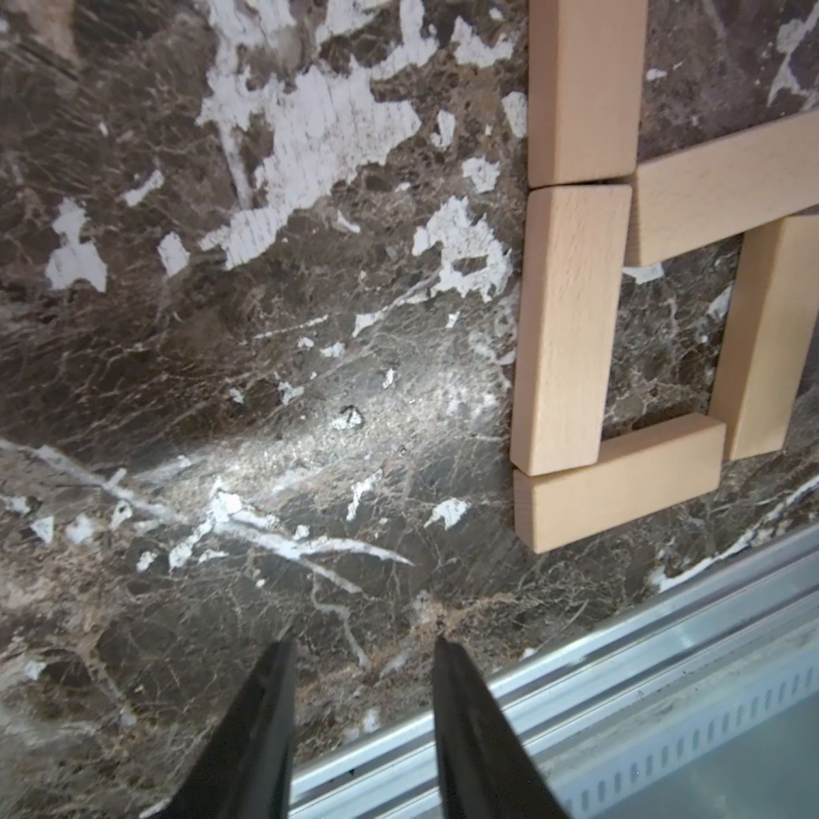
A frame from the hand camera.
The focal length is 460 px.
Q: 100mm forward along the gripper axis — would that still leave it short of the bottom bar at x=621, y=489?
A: No
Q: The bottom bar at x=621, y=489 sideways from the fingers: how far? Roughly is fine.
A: 100mm to the right
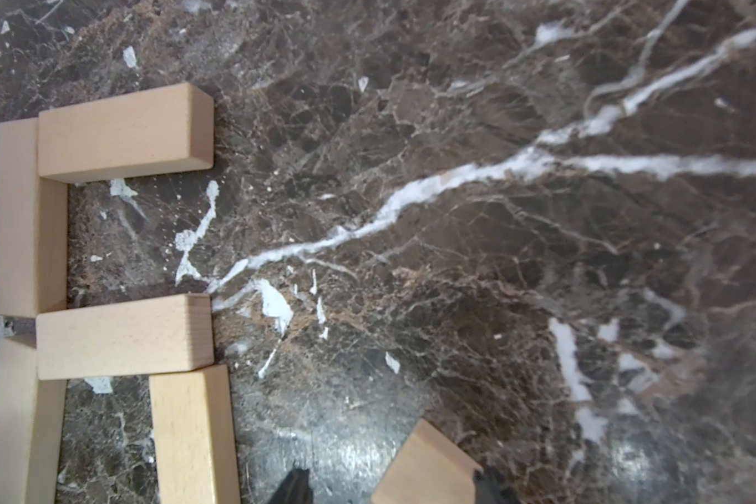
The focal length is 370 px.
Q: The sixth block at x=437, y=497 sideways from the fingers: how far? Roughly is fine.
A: 15mm to the right
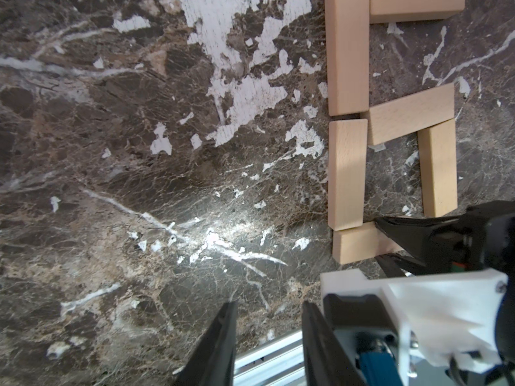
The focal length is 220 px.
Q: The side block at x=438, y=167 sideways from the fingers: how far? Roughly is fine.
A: 162mm to the right
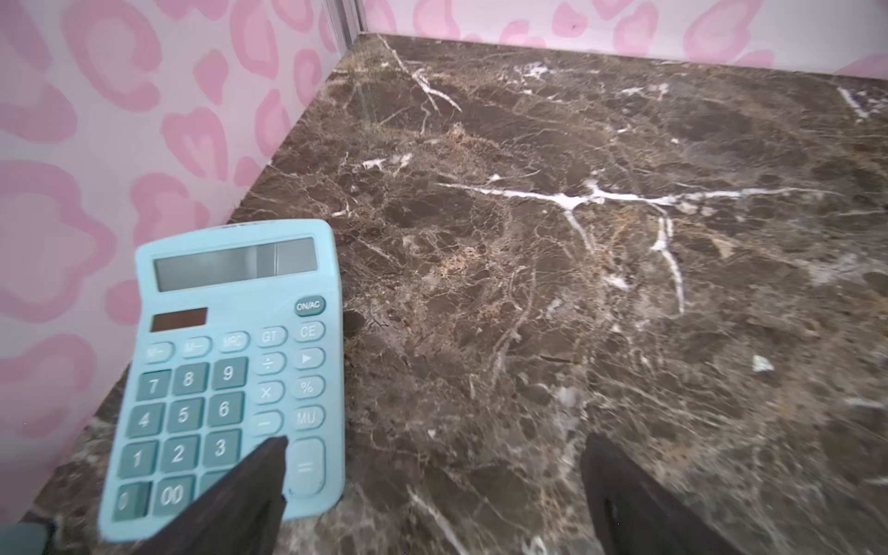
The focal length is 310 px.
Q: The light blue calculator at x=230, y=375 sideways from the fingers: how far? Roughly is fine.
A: 106mm to the left
